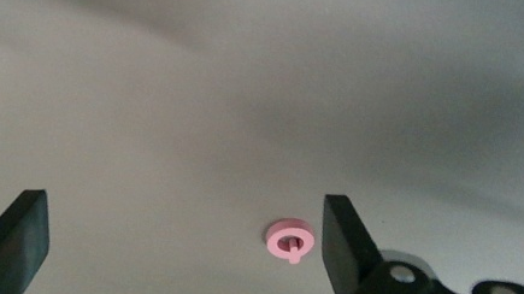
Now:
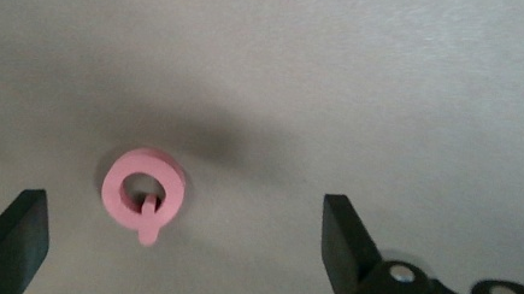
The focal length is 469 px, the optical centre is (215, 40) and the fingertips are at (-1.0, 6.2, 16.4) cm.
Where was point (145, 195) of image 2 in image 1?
[289, 241]
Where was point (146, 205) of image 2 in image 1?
[292, 248]
